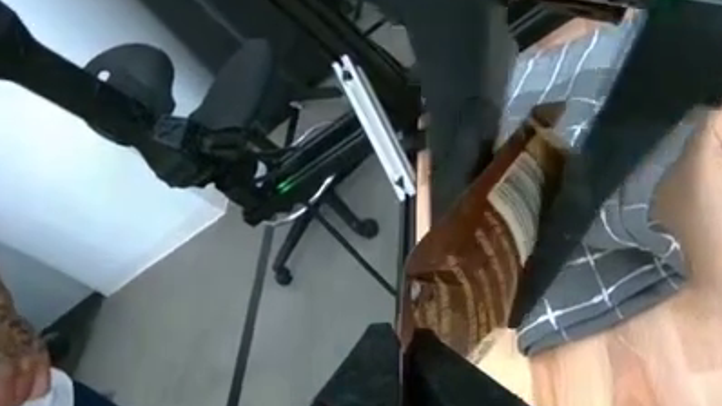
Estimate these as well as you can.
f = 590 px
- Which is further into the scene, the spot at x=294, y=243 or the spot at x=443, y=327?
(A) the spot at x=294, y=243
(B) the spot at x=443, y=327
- (A) the spot at x=294, y=243
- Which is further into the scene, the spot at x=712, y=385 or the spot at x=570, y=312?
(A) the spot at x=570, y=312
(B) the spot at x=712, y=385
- (A) the spot at x=570, y=312
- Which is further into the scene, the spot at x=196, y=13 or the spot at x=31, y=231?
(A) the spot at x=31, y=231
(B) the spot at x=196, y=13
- (A) the spot at x=31, y=231
